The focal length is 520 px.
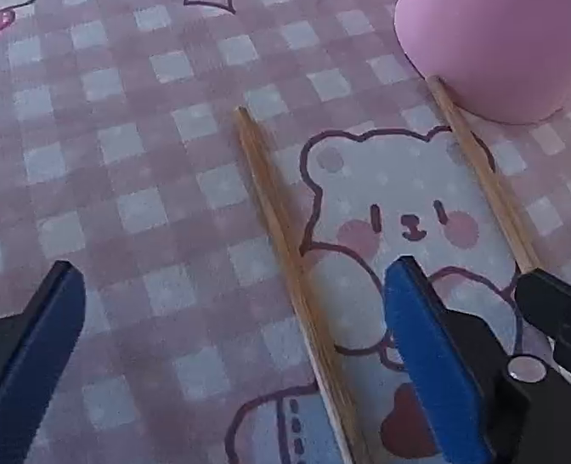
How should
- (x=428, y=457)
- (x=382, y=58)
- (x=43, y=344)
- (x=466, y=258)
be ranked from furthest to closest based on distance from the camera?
(x=382, y=58)
(x=466, y=258)
(x=428, y=457)
(x=43, y=344)

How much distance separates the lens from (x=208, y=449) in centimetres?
11.8

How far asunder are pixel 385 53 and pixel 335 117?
37 millimetres

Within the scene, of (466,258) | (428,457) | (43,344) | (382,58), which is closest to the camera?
(43,344)

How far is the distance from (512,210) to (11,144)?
0.518 feet

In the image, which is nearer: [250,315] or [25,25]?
[250,315]

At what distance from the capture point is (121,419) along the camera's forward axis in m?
0.117

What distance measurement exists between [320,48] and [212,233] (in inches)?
3.13

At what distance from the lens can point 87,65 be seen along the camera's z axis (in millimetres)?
157

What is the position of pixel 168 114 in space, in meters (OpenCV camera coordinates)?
(-0.035, -0.035, 0.154)

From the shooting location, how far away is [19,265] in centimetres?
12.7

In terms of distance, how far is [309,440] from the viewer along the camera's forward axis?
12.3 centimetres

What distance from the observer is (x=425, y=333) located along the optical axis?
0.322 feet

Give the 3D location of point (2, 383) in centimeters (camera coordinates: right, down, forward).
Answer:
(-4.4, 2.6, 7.3)

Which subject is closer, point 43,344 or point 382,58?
point 43,344

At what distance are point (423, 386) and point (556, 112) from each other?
5.40 inches

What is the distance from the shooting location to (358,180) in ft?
0.509

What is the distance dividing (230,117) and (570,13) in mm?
109

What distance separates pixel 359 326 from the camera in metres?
0.137

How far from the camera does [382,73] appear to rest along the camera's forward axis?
0.175 metres

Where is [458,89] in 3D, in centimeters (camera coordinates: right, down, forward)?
(6.1, -4.7, 17.0)

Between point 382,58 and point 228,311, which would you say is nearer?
point 228,311
